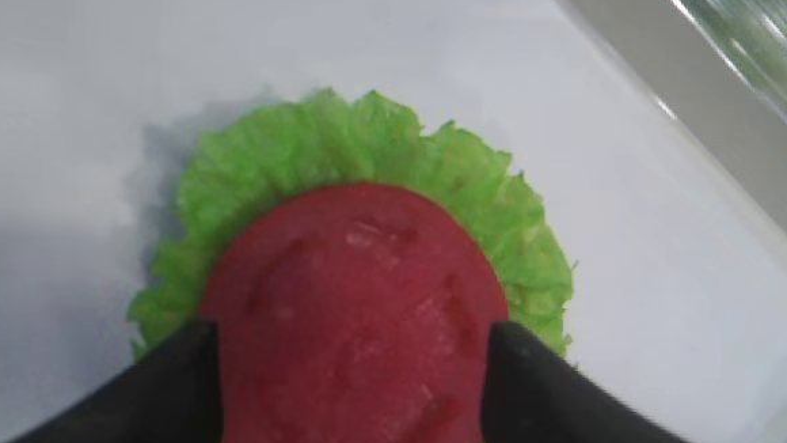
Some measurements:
Q: Are my fingertips within 0.01 meters of the thin red slice? Answer yes or no.
A: no
